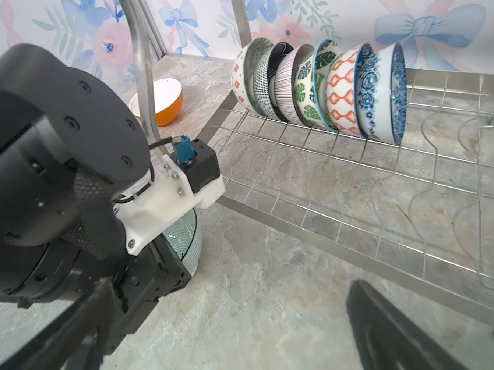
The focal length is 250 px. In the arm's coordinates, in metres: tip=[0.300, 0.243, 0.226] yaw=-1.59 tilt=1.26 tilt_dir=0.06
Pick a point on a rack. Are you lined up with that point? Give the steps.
Rack: at (418, 209)
Going straight down, the gripper lands at: (281, 366)
Offset right in the image: about 0.188 m
Offset up in the image: about 0.133 m
Image right, in the arm's axes = (cos(yaw), sin(yaw)) = (cos(-1.59), sin(-1.59)) = (-0.019, -1.000)
Image up, in the arm's axes = (-sin(yaw), cos(yaw)) = (1.000, -0.019)
Move = offset right * image right + offset up * image up = 0.188 * (-0.019, -1.000) + 0.133 * (1.000, -0.019) = (0.129, -0.191) m
Goal = tip + move = (0.300, 0.243) + (0.129, -0.191) = (0.429, 0.052) m
Length of the move = sqrt(0.129^2 + (-0.191)^2) = 0.230 m
Lined up (within 0.02 m)? 0.230 >= 0.02, so no
